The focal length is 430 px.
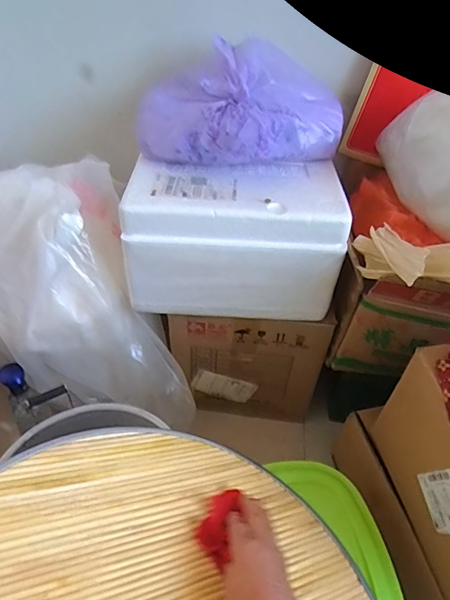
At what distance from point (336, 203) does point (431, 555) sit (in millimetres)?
530

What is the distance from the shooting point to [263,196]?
65.4 centimetres

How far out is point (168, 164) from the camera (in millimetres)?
729

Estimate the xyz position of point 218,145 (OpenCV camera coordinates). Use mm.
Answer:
(-9, -229, 643)

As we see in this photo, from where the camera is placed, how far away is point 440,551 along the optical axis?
60.8cm

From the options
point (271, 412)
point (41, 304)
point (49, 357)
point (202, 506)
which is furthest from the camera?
point (271, 412)

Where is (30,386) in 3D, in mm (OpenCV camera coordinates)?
(-371, 165, 824)

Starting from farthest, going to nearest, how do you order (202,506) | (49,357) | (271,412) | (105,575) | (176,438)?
(271,412)
(49,357)
(176,438)
(202,506)
(105,575)

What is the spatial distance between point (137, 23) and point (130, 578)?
1.266 meters

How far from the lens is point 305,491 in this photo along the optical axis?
64.2cm

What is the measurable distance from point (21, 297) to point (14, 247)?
87 millimetres

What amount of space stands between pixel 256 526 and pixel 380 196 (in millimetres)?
560

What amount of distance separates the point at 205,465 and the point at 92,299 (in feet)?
1.078

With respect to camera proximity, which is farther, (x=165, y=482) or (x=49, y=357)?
(x=49, y=357)

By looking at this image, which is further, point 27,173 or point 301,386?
point 301,386

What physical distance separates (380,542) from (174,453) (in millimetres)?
318

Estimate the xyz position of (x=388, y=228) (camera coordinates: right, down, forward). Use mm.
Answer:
(258, -113, 685)

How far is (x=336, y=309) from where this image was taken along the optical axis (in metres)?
0.756

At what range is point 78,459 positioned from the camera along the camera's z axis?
54.9cm

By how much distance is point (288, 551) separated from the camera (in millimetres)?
555

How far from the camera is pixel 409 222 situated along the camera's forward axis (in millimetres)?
709

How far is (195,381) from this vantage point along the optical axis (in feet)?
2.997

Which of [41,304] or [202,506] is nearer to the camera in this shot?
[202,506]
